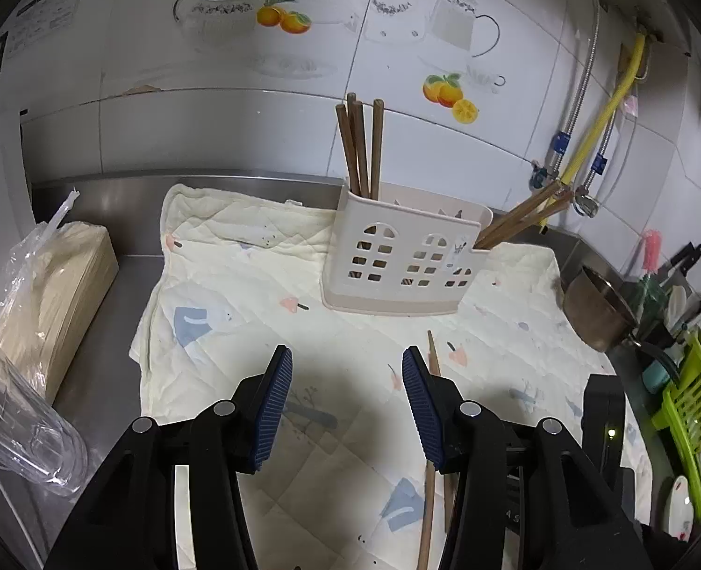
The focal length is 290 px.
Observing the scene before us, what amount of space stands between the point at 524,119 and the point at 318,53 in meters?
0.339

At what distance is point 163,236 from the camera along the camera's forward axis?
1.015 feet

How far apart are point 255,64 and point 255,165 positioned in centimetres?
13.4

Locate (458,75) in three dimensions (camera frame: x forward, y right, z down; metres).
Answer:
(0.298, 0.150, -0.286)

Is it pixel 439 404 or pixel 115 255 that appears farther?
pixel 115 255

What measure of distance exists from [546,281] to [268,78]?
63.2 centimetres

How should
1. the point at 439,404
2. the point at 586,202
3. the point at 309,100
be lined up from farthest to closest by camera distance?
the point at 586,202, the point at 309,100, the point at 439,404

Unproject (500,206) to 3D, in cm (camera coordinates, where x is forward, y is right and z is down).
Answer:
(46.4, 27.7, -14.3)

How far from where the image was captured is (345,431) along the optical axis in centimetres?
22.5

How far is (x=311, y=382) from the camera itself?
0.839ft

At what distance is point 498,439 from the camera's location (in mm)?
61

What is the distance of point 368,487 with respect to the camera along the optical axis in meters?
0.188

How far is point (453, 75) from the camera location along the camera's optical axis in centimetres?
29.7

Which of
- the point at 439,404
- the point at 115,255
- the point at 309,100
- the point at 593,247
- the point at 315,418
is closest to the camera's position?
the point at 439,404

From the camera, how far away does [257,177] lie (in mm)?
319

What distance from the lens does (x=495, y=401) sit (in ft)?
0.908

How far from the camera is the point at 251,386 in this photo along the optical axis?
0.088 metres

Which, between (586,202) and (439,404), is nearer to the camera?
(439,404)

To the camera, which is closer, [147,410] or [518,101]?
[147,410]

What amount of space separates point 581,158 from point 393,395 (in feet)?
1.806

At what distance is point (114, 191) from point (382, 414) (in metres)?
0.416

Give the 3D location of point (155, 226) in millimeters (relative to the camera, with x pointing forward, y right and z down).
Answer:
(315, -260, -78)

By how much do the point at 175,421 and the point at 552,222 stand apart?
0.727 m
